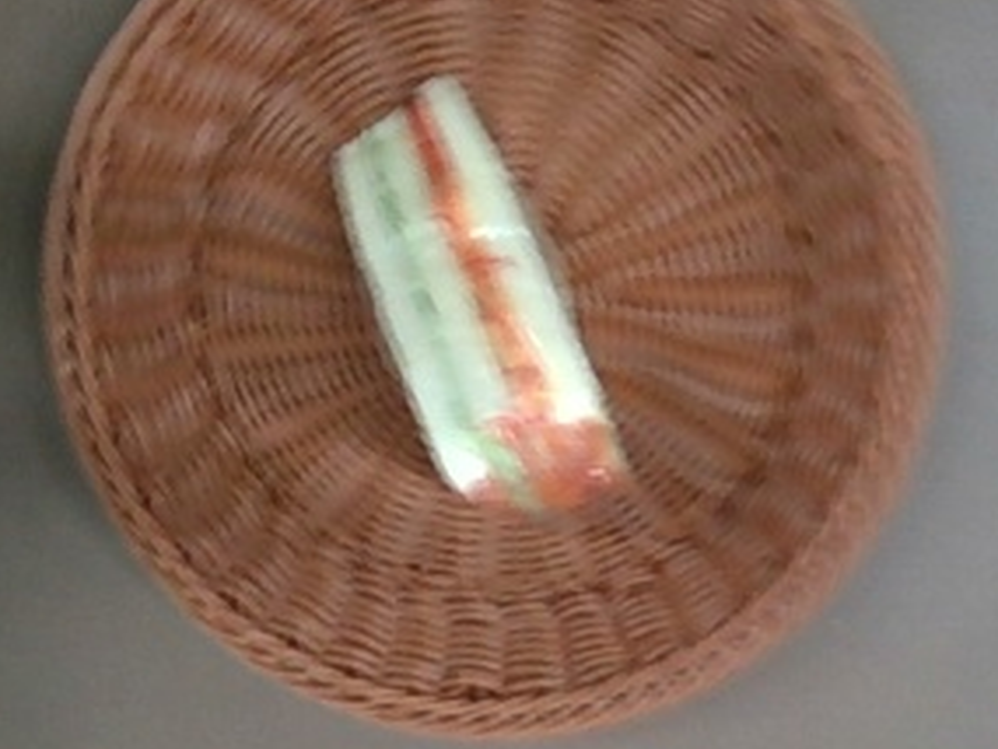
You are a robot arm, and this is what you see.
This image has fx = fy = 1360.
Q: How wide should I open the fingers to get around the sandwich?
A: About 5.6 cm across.
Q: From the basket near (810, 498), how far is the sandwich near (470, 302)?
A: Looks like 14.5 cm.
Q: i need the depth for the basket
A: Somewhere near 47.6 cm.
